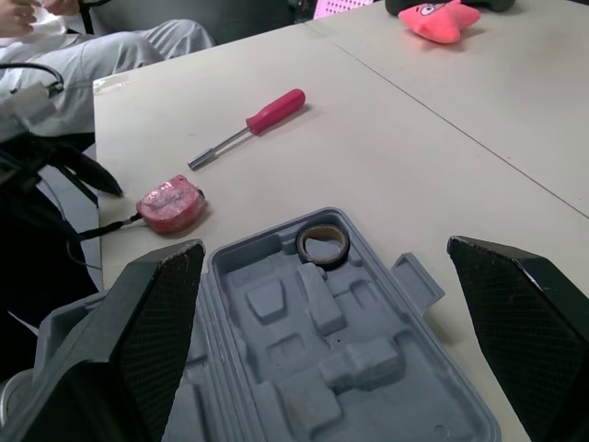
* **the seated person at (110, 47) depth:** 35.6 in
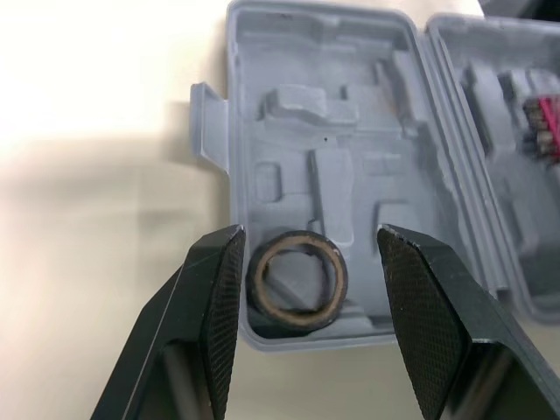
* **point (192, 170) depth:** 6.9 in
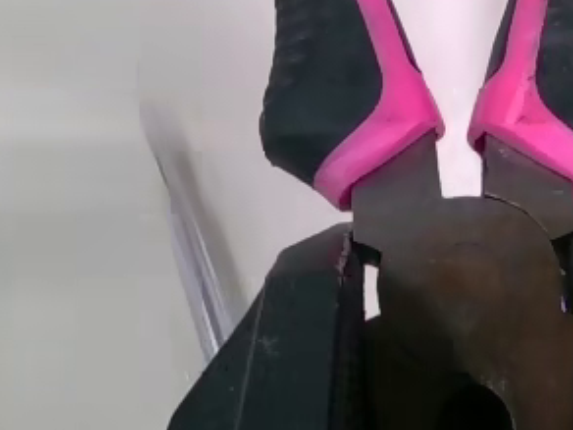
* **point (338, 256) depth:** 3.2 in
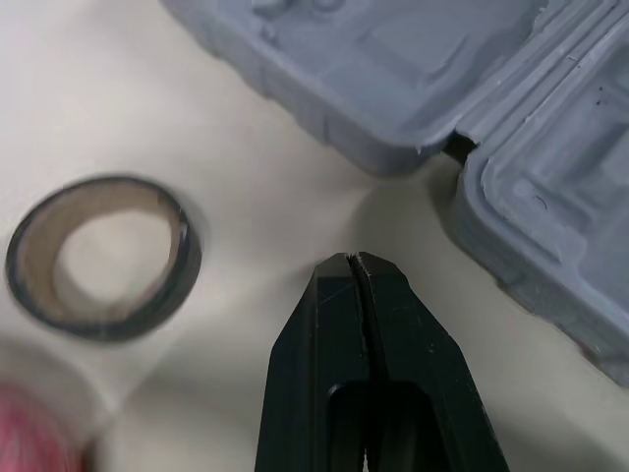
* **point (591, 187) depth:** 4.2 in
